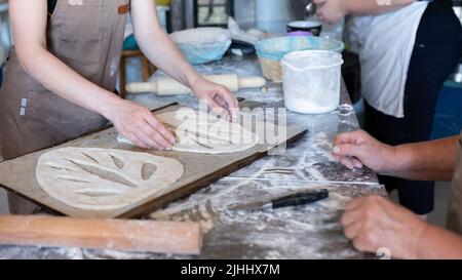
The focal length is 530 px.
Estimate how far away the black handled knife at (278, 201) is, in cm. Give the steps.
Opposite edges: (230, 210), (329, 192)
Physical span across the line of sight ≈ 19.9 cm
Span in pixels = √((329 − 230)² + (210 − 192)²) = 101 px
Distance from the camera = focal length × physical span / span in pixels = 530 × 19.9 / 101 = 104.4 cm
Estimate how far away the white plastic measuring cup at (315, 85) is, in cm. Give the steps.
Opposite edges: (312, 49), (312, 114)
Physical span across the line of sight ≈ 19.4 cm
Span in pixels = 114 − 49 = 65 px
Distance from the camera = focal length × physical span / span in pixels = 530 × 19.4 / 65 = 158.2 cm
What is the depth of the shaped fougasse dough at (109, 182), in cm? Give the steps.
Opposite edges: (34, 172), (180, 177)
Physical span across the line of sight ≈ 32.0 cm
Span in pixels = √((180 − 34)² + (177 − 172)²) = 146 px
Distance from the camera = focal length × physical span / span in pixels = 530 × 32.0 / 146 = 116.2 cm
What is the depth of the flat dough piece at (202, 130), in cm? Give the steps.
Opposite edges: (169, 128), (259, 137)
Physical span across the line of sight ≈ 24.1 cm
Span in pixels = √((259 − 169)² + (137 − 128)²) = 90 px
Distance from the camera = focal length × physical span / span in pixels = 530 × 24.1 / 90 = 141.9 cm
